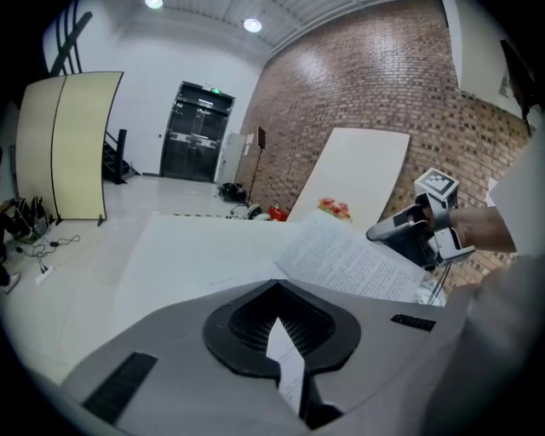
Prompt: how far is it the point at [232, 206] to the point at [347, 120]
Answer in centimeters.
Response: 267.6 cm

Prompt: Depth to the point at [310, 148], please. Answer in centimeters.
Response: 171.9 cm

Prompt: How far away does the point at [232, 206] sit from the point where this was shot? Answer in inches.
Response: 113.3 in

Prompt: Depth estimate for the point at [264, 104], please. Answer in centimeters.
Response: 290.7 cm

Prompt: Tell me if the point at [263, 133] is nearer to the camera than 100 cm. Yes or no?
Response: No

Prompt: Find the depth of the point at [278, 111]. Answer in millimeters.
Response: 2393 mm

